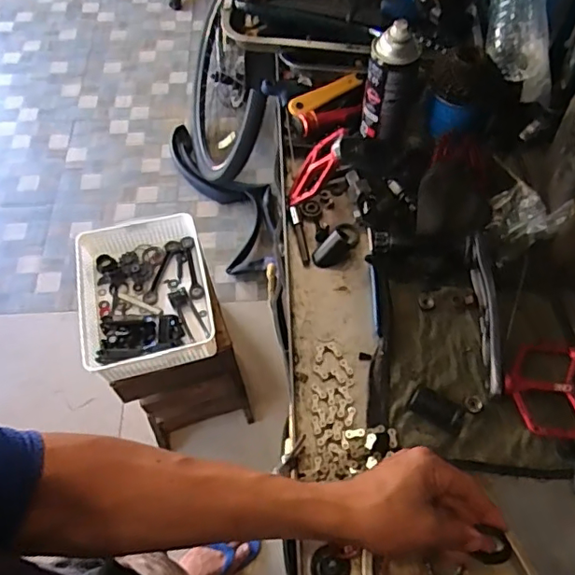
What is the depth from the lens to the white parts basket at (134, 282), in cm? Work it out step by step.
Opposite edges: (146, 218), (146, 375)
Real size across the view ~ 33.1 cm
Size in the image = 375 - 218 = 157 px
Focal length ~ 540 px
Depth = focal length * real size / size in the image = 540 * 33.1 / 157 = 113.8 cm
